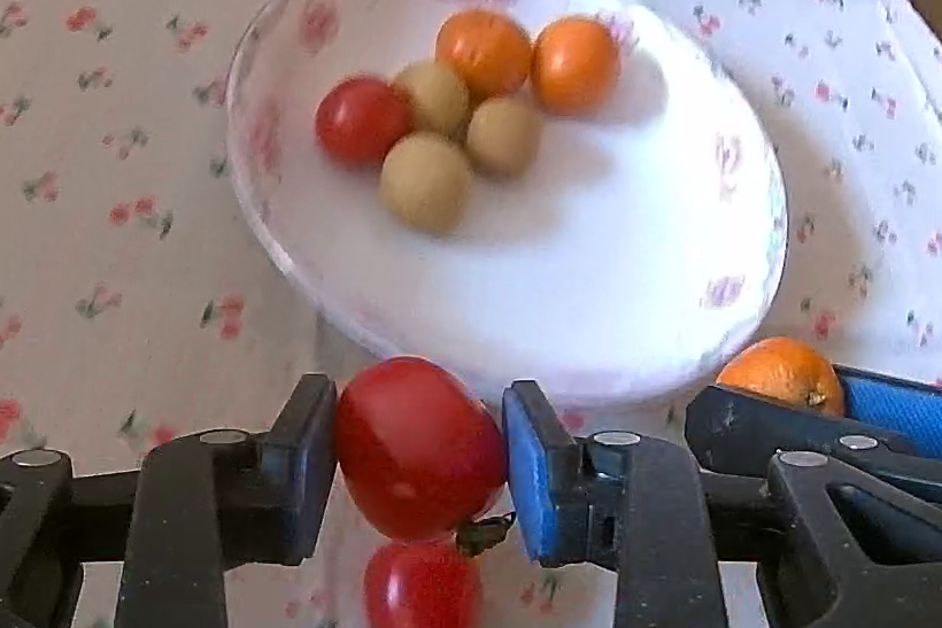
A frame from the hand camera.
### Compared to the red cherry tomato at column 361, row 117, is the plate at column 603, row 278 more to the left or to the right in this photo?
Right

### Which way does the red cherry tomato at column 361, row 117 have to go in the picture to reach the plate at column 603, row 278? Up or down?
Down

### Is the red cherry tomato at column 361, row 117 broader than 4.1 cm?
No

